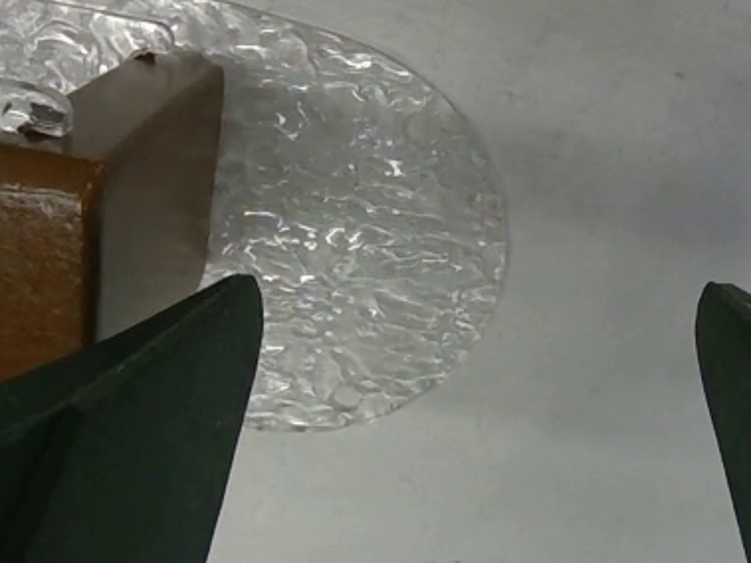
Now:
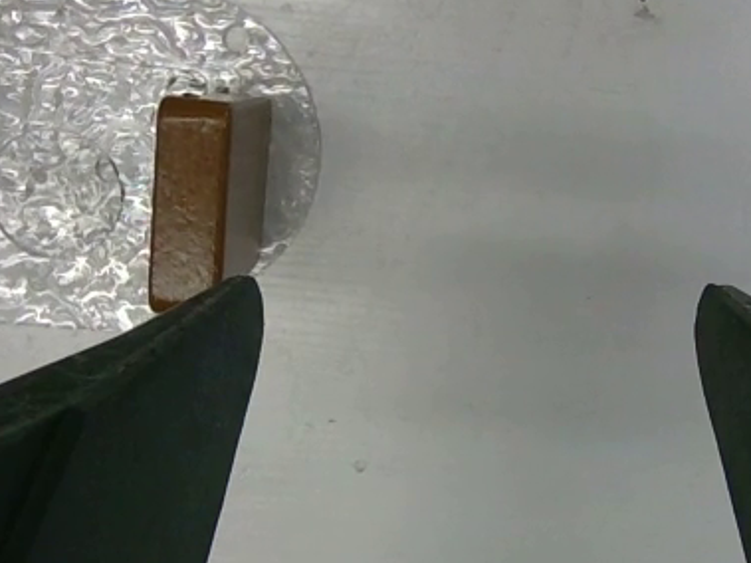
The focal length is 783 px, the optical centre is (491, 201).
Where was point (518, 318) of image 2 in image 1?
[701, 490]
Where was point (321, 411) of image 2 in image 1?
[449, 553]
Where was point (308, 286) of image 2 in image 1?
[462, 427]
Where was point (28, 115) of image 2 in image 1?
hidden
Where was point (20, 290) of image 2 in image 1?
hidden
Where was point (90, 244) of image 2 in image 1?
hidden
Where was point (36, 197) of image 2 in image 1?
hidden
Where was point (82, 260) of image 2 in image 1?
hidden
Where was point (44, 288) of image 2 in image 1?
hidden
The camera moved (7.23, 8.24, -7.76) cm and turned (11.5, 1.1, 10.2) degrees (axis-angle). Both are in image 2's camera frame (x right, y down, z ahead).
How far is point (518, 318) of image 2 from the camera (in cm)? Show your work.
Match in image 1: (701, 490)
Lens distortion: small
Corrected for the turn = (701, 490) rotated by (-11.5, -1.1, -10.2) degrees = (771, 636)
Disparity in y = 636 - 318 = 318 px
Pixels from centre = 636 - 201 = 435 px
Depth = (focal length * move down - pixels from centre * move ahead) / disparity = (783 * 8.24 - 435 * (-7.76)) / 318 = (6451.92 - (-3375.6)) / 318 = 9827.52 / 318 = 30.9 cm
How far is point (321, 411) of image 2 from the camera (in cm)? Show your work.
Match in image 1: (449, 553)
Lens distortion: small
Corrected for the turn = (449, 553) rotated by (-11.5, -1.1, -10.2) degrees = (514, 767)
Disparity in y = 767 - 411 = 356 px
Pixels from centre = 767 - 201 = 566 px
Depth = (focal length * move down - pixels from centre * move ahead) / disparity = (783 * 8.24 - 566 * (-7.76)) / 356 = (6451.92 - (-4392.16)) / 356 = 10844.08 / 356 = 30.5 cm
